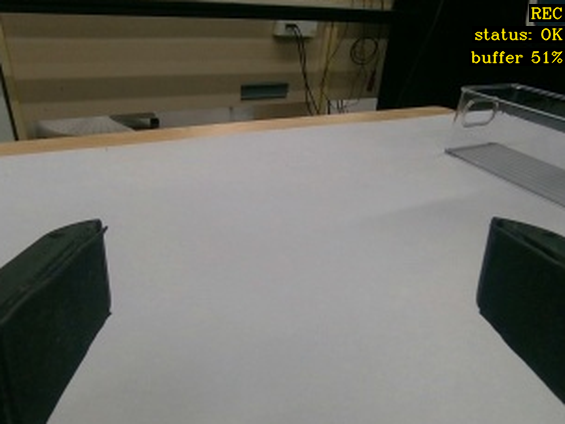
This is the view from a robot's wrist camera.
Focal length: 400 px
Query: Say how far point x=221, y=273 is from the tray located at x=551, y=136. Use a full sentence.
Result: The tray located at x=551, y=136 lies at a distance from point x=221, y=273 of about 35.9cm.
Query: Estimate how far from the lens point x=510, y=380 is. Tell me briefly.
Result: Point x=510, y=380 appears at a camera distance of 20.3cm.
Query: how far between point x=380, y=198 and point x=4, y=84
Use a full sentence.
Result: A straight line from point x=380, y=198 to point x=4, y=84 would be 125.8cm long.
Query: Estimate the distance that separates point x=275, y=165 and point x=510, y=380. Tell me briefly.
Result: The distance of point x=275, y=165 from point x=510, y=380 is about 26.2cm.
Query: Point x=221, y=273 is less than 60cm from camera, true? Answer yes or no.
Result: yes
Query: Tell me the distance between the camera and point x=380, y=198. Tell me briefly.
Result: The estimated depth of point x=380, y=198 from the camera is 35.9cm.
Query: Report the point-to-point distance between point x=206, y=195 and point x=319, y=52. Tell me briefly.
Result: From point x=206, y=195 to point x=319, y=52 it is 145.4cm.
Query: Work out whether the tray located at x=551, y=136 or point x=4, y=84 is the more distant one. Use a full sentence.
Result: Of the tray located at x=551, y=136 and point x=4, y=84, the one with the larger depth is point x=4, y=84.
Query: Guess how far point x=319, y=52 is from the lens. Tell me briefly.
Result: From the lens, point x=319, y=52 is about 162.8cm away.
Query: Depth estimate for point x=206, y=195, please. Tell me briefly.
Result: In camera coordinates, point x=206, y=195 has a depth of 33.2cm.
